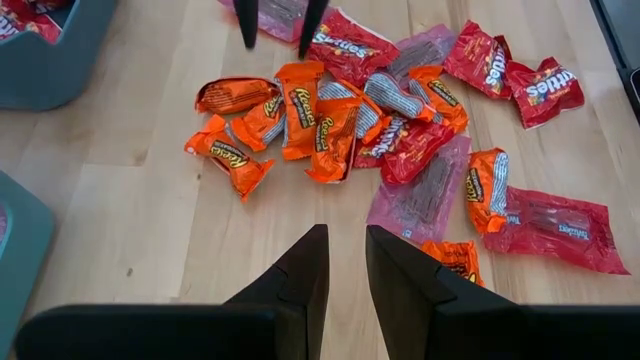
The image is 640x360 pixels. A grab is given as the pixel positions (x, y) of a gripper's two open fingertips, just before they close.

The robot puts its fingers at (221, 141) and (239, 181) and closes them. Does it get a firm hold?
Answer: No

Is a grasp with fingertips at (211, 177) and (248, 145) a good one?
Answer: Yes

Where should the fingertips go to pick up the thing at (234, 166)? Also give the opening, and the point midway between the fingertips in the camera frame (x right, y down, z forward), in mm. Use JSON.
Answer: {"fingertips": [[191, 130], [274, 193]], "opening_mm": 89, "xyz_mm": [-73, -18, 262]}

